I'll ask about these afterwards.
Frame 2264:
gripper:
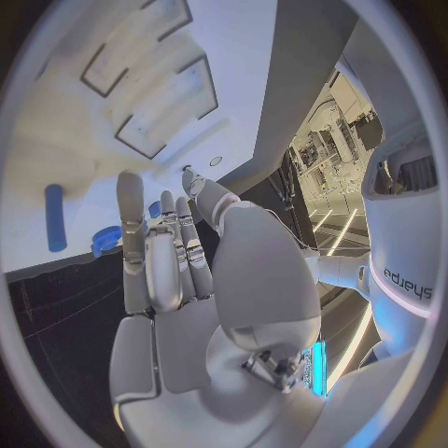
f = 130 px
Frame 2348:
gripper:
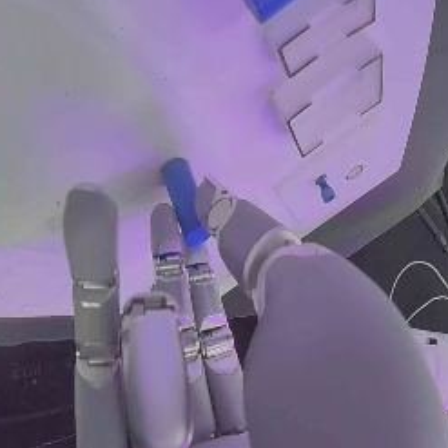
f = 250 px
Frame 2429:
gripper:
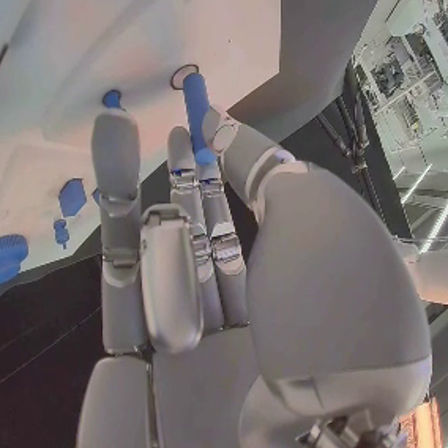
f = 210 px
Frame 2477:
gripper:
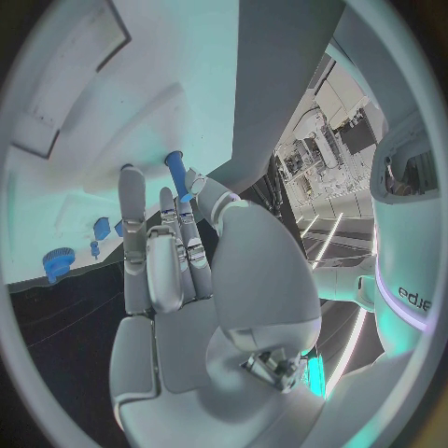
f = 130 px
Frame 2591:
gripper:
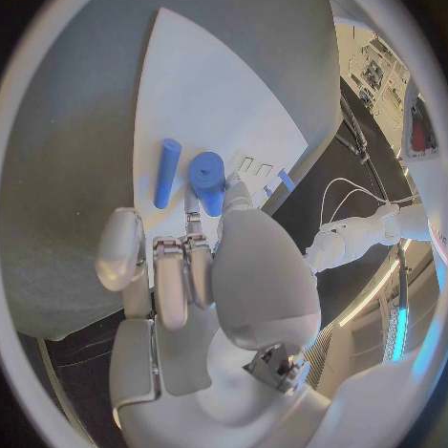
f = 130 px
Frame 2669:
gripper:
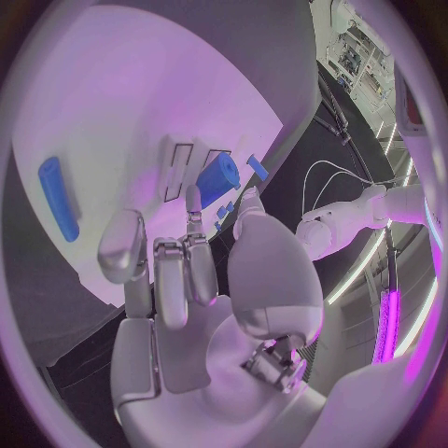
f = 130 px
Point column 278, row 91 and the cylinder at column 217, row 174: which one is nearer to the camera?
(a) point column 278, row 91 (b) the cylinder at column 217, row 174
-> (b)
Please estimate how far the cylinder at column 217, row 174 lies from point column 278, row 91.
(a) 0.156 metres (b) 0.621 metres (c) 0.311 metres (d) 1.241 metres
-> (a)
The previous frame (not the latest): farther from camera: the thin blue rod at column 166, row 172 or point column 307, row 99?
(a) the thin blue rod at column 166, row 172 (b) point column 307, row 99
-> (b)
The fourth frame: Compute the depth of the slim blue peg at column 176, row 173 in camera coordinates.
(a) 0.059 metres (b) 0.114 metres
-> (b)
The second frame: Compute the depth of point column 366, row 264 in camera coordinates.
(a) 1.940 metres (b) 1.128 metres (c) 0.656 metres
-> (c)
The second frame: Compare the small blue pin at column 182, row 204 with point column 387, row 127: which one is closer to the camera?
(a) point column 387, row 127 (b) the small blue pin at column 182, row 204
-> (b)
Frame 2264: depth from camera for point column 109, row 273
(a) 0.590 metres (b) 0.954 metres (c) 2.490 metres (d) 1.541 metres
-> (a)
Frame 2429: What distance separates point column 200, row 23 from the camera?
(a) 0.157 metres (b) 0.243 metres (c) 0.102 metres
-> (c)
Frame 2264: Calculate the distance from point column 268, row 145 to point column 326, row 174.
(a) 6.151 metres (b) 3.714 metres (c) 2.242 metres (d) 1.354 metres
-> (b)
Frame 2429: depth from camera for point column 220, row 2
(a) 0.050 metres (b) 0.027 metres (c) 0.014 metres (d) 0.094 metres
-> (d)
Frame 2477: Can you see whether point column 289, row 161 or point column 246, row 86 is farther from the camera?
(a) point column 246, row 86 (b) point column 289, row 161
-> (b)
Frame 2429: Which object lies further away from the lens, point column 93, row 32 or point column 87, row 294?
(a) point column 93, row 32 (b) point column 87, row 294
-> (b)
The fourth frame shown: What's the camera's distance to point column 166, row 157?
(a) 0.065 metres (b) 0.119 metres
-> (b)
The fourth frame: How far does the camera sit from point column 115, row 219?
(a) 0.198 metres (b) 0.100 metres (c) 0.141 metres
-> (c)
